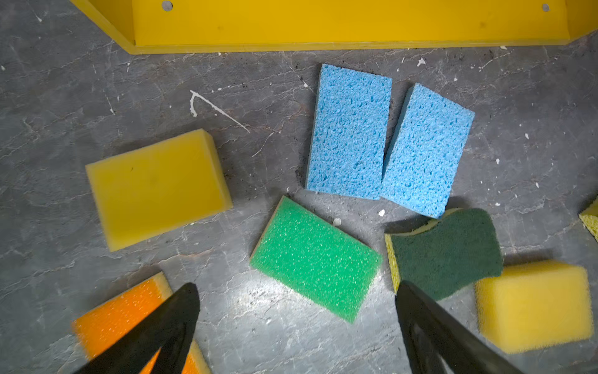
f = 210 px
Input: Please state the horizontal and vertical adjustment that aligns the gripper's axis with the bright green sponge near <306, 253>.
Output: 0.9 cm to the right, 6.2 cm down
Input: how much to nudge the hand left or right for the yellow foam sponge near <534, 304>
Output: 24.8 cm to the right
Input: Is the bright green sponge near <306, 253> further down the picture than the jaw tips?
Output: no
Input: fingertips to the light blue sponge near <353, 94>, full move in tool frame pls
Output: 6.0 cm to the right, 6.3 cm up, 16.7 cm forward
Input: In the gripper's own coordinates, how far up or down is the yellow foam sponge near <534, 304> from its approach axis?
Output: 12.1 cm down
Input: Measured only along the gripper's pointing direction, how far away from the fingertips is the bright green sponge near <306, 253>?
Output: 8.6 cm
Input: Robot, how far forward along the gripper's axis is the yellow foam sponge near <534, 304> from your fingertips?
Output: 7.5 cm
